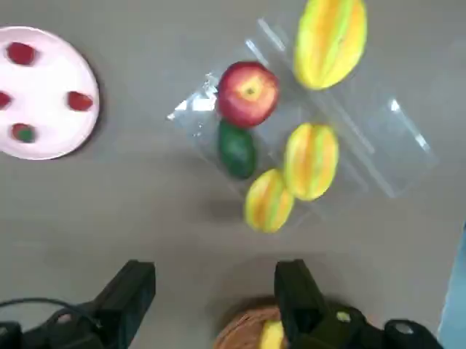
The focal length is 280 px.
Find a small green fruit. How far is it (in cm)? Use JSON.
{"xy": [237, 149], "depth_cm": 41.2}
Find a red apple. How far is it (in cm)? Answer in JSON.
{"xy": [248, 93], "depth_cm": 32.3}
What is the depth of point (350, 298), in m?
0.576
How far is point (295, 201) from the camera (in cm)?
52.2
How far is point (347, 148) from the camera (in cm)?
51.0
